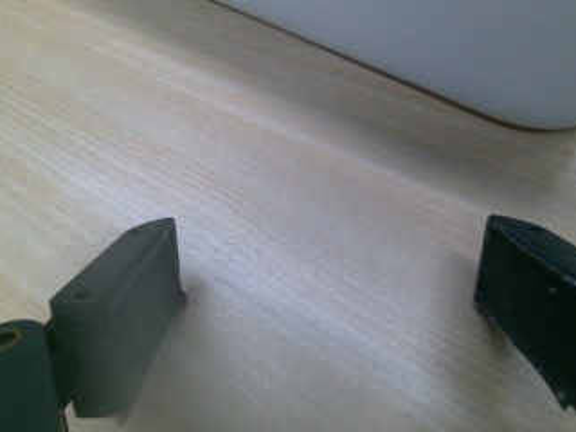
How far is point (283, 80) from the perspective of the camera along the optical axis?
14.2cm

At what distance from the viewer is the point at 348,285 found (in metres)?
0.104

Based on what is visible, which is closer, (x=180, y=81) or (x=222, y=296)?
(x=222, y=296)

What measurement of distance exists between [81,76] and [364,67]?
0.346 ft

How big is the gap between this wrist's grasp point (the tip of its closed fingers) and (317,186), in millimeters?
17

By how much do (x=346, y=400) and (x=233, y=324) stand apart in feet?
0.108

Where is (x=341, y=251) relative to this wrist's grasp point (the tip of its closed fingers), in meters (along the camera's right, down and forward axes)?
(0.005, 0.003, -0.003)

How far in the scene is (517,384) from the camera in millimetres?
92

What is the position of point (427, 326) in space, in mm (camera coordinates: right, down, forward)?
(35, 28, 99)

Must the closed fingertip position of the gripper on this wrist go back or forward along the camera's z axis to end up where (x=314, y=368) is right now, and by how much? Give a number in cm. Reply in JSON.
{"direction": "back", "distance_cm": 1.8}

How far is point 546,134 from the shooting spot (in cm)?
12.7

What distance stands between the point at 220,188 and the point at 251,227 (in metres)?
0.017

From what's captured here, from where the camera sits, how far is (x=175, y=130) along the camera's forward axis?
0.132m

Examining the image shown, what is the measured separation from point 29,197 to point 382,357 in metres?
0.113

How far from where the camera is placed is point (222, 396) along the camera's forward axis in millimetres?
92

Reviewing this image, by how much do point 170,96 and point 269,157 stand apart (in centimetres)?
4.5

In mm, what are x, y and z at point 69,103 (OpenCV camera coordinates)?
(-78, -40, 139)

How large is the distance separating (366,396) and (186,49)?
13.6cm

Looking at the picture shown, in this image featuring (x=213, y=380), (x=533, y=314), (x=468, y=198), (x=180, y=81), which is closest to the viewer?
(x=533, y=314)

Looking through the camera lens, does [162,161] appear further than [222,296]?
Yes

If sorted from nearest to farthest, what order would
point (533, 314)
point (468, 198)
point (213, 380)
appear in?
point (533, 314) < point (213, 380) < point (468, 198)

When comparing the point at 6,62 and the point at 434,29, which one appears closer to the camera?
the point at 434,29

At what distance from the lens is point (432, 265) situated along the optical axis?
0.106 meters

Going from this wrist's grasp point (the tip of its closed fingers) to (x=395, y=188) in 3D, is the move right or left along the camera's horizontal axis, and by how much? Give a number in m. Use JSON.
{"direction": "right", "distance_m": 0.022}

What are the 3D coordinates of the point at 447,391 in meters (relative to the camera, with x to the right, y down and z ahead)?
(0.038, 0.041, 0.091)

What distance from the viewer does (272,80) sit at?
0.467 feet

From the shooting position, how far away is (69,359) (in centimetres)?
6.1
